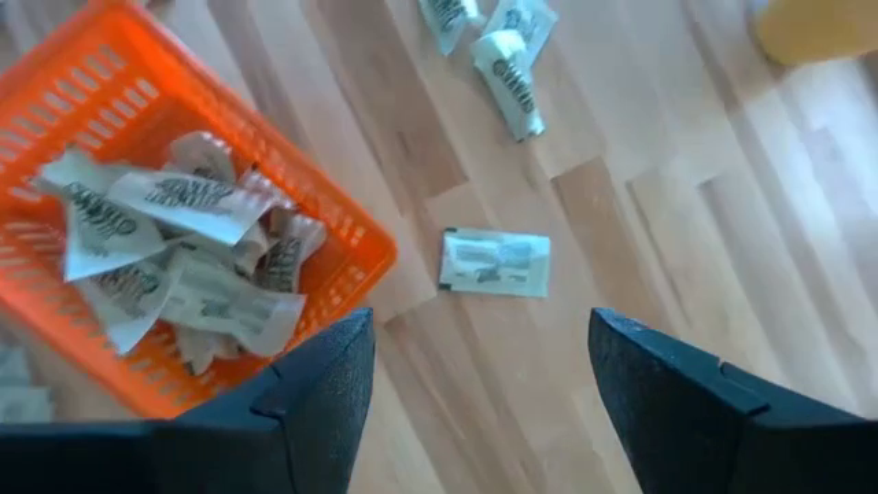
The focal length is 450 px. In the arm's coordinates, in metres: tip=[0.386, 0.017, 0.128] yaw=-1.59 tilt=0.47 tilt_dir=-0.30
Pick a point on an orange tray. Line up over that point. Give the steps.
Orange tray: pixel (111, 89)
Where the gripper would land: (431, 304)
Offset right in the picture ≈ -0.147 m
Offset up in the picture ≈ 0.096 m
Picture right, in the arm's axes = (cos(yaw), sin(yaw)) = (cos(-1.59), sin(-1.59)) = (-0.019, -1.000)
Picture up, in the arm's axes = (-sin(yaw), cos(yaw)) = (1.000, -0.019)
Move = offset right × picture right + offset up × picture up = -0.147 × (-0.019, -1.000) + 0.096 × (1.000, -0.019) = (0.099, 0.145) m
New position = tip + move = (0.386, 0.017) + (0.099, 0.145) = (0.485, 0.162) m
Length of the move = √(0.099² + 0.145²) = 0.176 m
Lined up before the move (within 0.02 m)? 0.176 ≥ 0.02, so no
